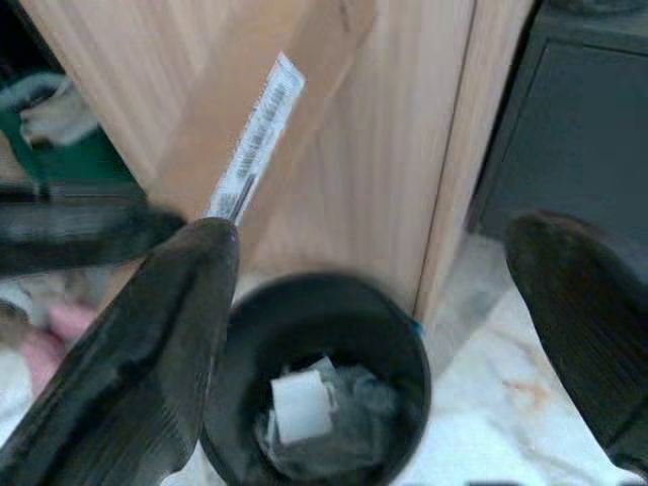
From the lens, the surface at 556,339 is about 3.2 inches away.
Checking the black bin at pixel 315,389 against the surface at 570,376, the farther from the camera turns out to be the black bin at pixel 315,389.
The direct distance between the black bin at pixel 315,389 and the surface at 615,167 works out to 20.3 inches.
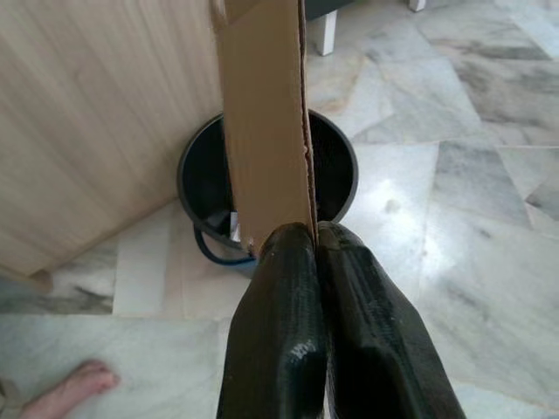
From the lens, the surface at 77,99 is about 18.6 inches away.
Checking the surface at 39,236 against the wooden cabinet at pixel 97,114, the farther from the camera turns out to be the surface at 39,236.
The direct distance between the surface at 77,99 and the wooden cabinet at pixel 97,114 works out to 1.4 inches.
